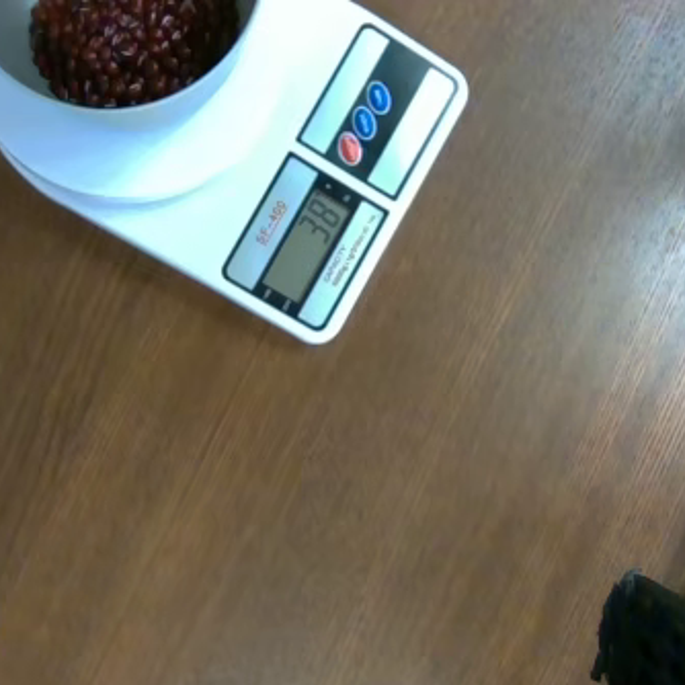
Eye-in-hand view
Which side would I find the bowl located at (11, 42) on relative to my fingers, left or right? left
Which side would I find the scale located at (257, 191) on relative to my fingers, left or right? left
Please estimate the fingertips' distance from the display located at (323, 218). 24.7 centimeters
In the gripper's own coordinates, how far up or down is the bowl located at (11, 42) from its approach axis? up by 7.4 centimeters
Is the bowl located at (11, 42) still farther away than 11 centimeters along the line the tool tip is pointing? yes
